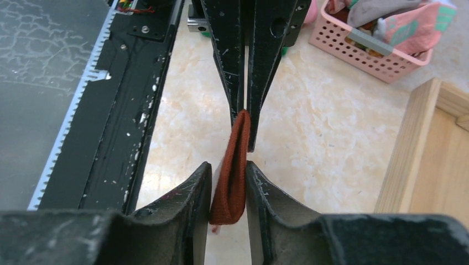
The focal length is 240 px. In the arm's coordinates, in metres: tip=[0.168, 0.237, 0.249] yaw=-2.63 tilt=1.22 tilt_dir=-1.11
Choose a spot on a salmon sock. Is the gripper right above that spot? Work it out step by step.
Salmon sock: at (228, 203)
Where the gripper would land: (228, 167)
Offset right in the picture ≈ 0.000 m
Offset up in the picture ≈ -0.022 m
Picture right, in the arm's axes = (cos(yaw), sin(yaw)) = (cos(-2.63), sin(-2.63)) = (-0.872, -0.490)
Picture up, in the arm's axes = (-sin(yaw), cos(yaw)) = (0.490, -0.872)
Move = offset right × picture right + offset up × picture up = 0.000 × (-0.872, -0.490) + (-0.022) × (0.490, -0.872) = (-0.011, 0.019) m
Goal = tip + move = (0.168, 0.237) + (-0.011, 0.019) = (0.157, 0.256) m
Length of the move = √((-0.011)² + 0.019²) = 0.022 m
Lined up (within 0.02 m)? 0.022 ≥ 0.02, so no
